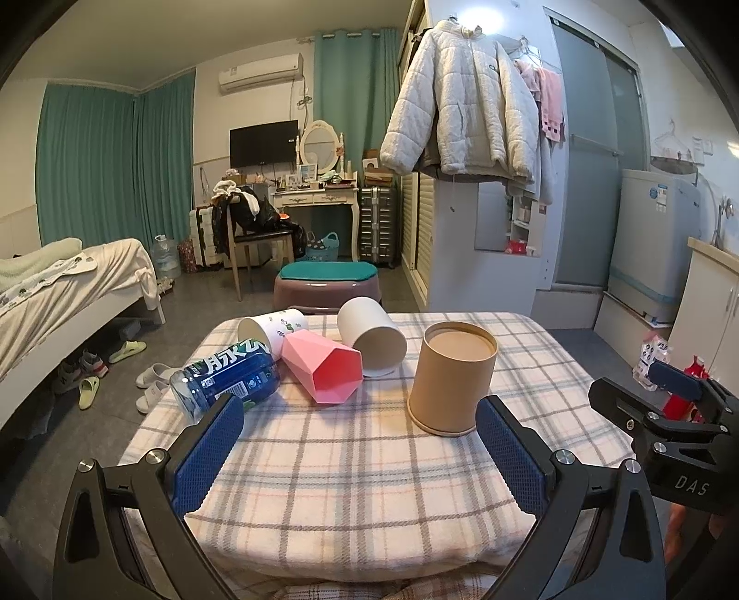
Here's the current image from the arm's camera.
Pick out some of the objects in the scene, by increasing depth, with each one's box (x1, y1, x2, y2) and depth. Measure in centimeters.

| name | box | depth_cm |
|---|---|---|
| brown cardboard cup | [406, 321, 497, 437] | 22.6 |
| blue plastic water bottle | [170, 339, 279, 423] | 26.9 |
| white cup | [337, 297, 407, 377] | 32.7 |
| white cup | [237, 309, 308, 360] | 34.0 |
| brown plastic stool | [273, 272, 382, 314] | 81.2 |
| white quilted jacket | [380, 20, 539, 183] | 83.2 |
| green slipper | [108, 341, 146, 364] | 121.6 |
| wooden chair | [227, 205, 294, 302] | 175.5 |
| black television | [230, 120, 298, 168] | 234.2 |
| black suitcase | [358, 186, 400, 266] | 238.3 |

